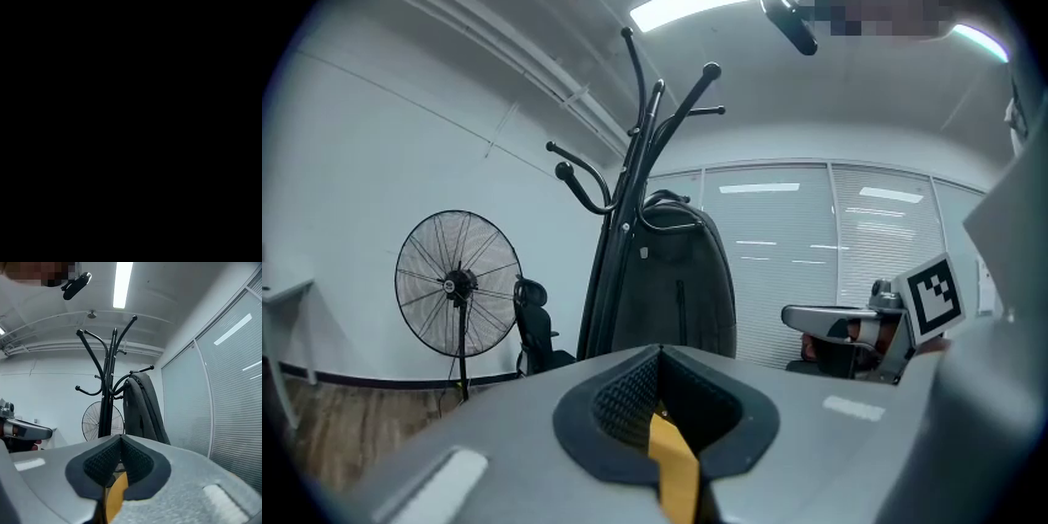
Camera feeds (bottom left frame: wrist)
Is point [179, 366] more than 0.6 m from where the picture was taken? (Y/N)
Y
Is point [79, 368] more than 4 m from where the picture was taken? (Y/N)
N
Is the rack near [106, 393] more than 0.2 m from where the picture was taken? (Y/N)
Y
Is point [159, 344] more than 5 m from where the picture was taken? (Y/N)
N
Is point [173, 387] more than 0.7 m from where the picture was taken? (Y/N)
Y
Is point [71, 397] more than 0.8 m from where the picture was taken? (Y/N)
Y
